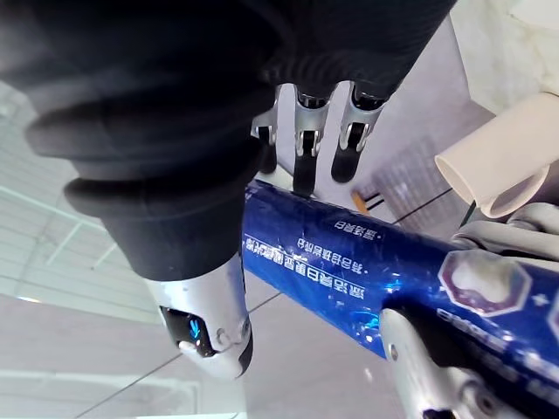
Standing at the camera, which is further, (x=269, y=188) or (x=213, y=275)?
(x=269, y=188)

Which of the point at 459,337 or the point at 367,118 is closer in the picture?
the point at 459,337

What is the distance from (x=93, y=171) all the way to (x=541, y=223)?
0.184m

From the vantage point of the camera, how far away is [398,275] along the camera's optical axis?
9.0 centimetres

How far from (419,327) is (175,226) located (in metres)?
0.076

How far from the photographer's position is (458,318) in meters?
0.077

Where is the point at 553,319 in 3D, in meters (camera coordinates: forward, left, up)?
(0.064, -0.070, -0.025)

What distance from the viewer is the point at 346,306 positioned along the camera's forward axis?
0.336 ft

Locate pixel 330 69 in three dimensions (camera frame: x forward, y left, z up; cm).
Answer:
(6.4, -1.4, 3.6)

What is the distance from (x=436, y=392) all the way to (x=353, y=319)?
1.45 inches

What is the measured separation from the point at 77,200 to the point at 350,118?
0.385 feet

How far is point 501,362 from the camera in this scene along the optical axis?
68mm

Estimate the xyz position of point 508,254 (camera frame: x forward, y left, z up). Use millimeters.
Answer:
(119, -107, -16)

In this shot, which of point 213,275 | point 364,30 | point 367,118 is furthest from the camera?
point 367,118

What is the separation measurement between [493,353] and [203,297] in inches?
3.16

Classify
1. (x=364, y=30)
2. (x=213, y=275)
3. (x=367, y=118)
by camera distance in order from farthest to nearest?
1. (x=367, y=118)
2. (x=213, y=275)
3. (x=364, y=30)

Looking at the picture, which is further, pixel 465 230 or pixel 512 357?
pixel 465 230

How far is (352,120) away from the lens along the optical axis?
130 millimetres

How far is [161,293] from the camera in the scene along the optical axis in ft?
0.248

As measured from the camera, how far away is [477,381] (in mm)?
66

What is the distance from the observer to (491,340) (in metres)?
0.070

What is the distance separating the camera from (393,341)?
8.2cm

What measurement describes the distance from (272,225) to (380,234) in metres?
0.050
